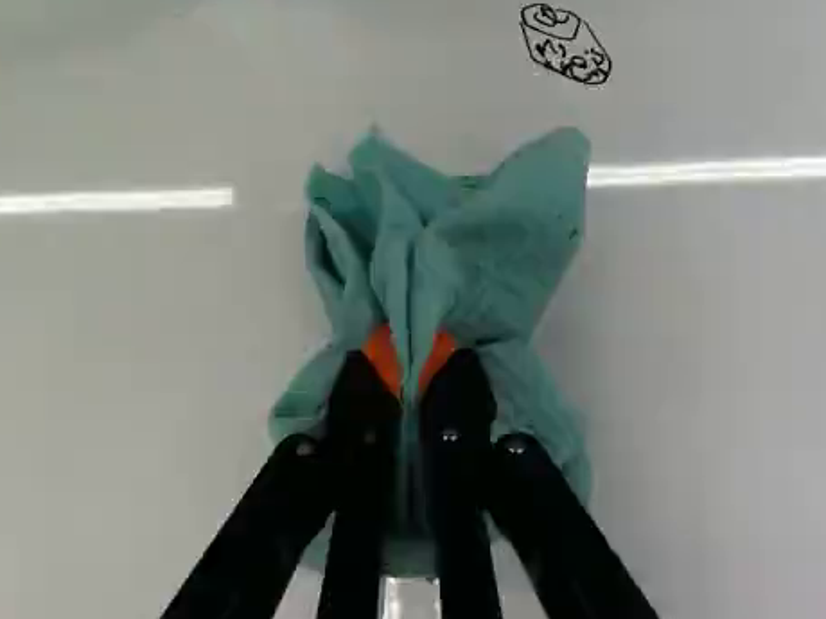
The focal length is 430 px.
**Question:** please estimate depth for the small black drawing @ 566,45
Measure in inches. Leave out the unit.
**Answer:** 11.5

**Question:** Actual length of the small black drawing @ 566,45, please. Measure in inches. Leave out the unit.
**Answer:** 2.8

